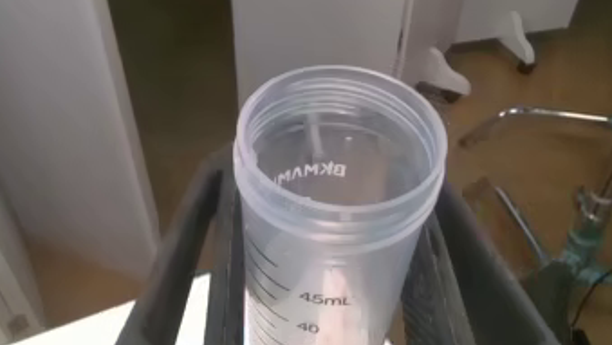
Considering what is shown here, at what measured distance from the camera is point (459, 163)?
144.9cm

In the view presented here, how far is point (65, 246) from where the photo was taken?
1191mm

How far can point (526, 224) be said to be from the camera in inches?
45.91

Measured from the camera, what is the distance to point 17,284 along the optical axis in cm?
91.7

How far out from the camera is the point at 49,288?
3.792 ft

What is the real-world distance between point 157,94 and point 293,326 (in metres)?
1.598

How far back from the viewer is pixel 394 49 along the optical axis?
140.5cm

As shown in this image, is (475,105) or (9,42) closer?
(9,42)

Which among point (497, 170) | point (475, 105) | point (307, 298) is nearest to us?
point (307, 298)

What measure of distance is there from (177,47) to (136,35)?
0.157 metres

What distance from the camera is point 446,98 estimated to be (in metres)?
1.631

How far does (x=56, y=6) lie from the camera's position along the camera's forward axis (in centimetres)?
79.6

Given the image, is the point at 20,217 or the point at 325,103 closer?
the point at 325,103

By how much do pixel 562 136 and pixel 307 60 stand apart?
679mm

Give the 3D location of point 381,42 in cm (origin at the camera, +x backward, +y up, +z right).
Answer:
(-138.9, 30.1, 17.4)

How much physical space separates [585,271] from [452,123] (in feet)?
2.057

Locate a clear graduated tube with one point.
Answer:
[340, 161]

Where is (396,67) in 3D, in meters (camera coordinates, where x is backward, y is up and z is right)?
(-1.435, 0.250, 0.214)
